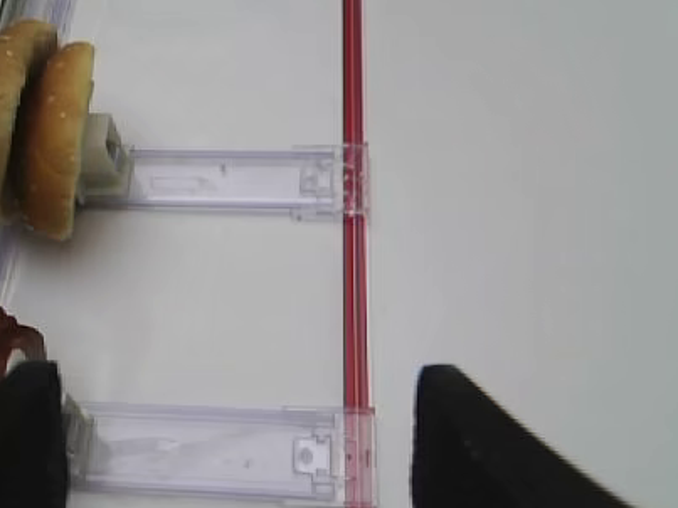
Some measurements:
Rotating the picture 90 degrees counterclockwise, which would sit farther right, the red strip at x=357, y=375 or the sesame bun at x=12, y=58?
The red strip.
If you read the image row by row starting at the bottom edge, which of the red strip at x=357, y=375 or the sesame bun at x=12, y=58 comes up first?
The red strip.
Would someone who claims the sesame bun at x=12, y=58 lies left of the image centre be mistaken?
No.
Which is horizontally closer to the image's right edge, the sesame bun at x=12, y=58 or the red strip at x=357, y=375?
The red strip.
